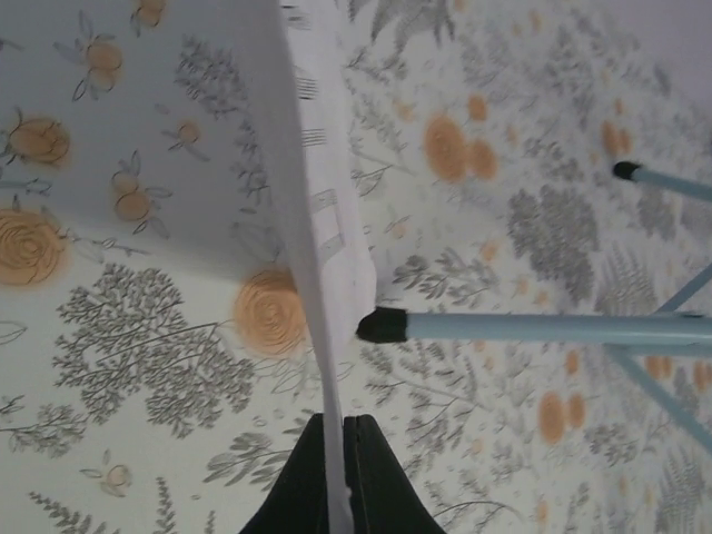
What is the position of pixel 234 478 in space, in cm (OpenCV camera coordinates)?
(-5.2, 9.1, 20.4)

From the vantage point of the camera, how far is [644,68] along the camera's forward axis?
60.5cm

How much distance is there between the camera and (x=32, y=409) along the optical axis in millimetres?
159

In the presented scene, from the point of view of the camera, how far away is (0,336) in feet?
0.509

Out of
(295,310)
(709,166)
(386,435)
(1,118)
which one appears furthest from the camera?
(709,166)

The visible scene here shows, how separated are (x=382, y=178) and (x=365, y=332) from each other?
92 millimetres

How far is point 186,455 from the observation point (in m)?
0.192

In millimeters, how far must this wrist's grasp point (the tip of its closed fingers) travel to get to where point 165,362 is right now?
121

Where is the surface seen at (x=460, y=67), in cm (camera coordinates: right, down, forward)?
(7.4, -14.3, 34.7)

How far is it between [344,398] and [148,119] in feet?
0.526

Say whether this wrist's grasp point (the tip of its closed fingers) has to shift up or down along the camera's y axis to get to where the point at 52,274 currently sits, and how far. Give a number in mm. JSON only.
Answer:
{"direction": "up", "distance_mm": 32}

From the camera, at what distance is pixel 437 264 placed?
0.307m

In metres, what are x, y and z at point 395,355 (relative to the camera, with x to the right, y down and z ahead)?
(0.022, 0.050, 0.274)

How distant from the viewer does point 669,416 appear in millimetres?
532

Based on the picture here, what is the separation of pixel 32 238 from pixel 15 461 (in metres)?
0.075

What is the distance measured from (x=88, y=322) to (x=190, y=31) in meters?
0.135

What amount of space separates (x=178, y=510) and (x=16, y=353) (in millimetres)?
86

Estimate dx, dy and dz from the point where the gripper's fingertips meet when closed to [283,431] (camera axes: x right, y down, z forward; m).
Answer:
(-0.031, 0.042, 0.127)

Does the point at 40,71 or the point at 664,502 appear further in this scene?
the point at 664,502

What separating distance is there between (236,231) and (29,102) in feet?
0.301

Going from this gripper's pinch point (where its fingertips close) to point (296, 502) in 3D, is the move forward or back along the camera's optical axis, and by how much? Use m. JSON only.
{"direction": "back", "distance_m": 0.033}

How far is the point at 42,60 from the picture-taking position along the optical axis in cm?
17.2

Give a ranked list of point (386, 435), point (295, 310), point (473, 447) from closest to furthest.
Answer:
point (295, 310) < point (386, 435) < point (473, 447)

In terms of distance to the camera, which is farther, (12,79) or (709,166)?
(709,166)

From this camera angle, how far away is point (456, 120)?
33.8 centimetres

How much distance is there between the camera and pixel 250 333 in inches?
8.53
